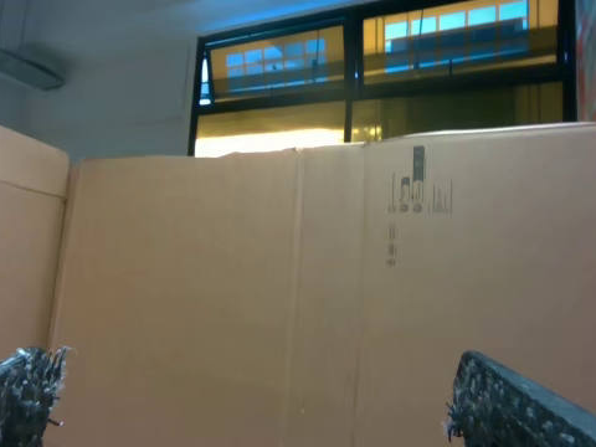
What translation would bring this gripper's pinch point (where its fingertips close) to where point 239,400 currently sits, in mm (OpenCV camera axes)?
(-115, 334, 735)

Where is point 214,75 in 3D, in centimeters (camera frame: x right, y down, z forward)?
(-70.2, -123.4, 328.7)

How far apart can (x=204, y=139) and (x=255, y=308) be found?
8.655 feet

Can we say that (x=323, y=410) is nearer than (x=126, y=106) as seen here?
Yes

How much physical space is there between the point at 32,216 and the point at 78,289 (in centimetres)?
26.0

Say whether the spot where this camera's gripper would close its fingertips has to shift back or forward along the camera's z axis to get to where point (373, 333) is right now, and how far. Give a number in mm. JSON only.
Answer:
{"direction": "forward", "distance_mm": 668}

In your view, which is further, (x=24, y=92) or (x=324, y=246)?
(x=24, y=92)

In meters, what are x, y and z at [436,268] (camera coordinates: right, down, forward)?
(0.243, 0.080, 0.740)

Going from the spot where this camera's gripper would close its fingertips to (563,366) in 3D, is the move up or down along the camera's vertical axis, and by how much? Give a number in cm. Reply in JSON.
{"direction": "down", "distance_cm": 18.7}

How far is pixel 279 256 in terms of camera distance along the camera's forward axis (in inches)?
33.22

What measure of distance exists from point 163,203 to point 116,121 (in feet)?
9.400

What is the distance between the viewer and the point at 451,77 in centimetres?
266.0

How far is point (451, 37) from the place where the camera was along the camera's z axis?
2688 millimetres

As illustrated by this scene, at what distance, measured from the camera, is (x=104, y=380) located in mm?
954

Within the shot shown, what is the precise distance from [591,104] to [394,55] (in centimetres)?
123.5

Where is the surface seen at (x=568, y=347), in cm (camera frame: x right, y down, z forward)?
(41.5, 19.1, 65.9)

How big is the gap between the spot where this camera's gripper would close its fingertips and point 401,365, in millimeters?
706

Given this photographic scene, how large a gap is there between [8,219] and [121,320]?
429 millimetres

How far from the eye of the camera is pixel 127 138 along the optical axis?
10.920 ft

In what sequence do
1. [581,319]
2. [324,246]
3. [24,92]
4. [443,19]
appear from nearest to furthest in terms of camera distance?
[581,319] < [324,246] < [443,19] < [24,92]

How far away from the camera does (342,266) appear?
2.620ft

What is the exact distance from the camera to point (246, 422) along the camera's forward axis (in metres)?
0.817

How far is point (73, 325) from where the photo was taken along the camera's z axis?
1.019 meters

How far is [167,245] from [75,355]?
0.400 m

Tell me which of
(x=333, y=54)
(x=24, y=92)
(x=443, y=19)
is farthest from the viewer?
(x=24, y=92)

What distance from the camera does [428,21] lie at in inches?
108.38

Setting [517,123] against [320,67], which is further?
[320,67]
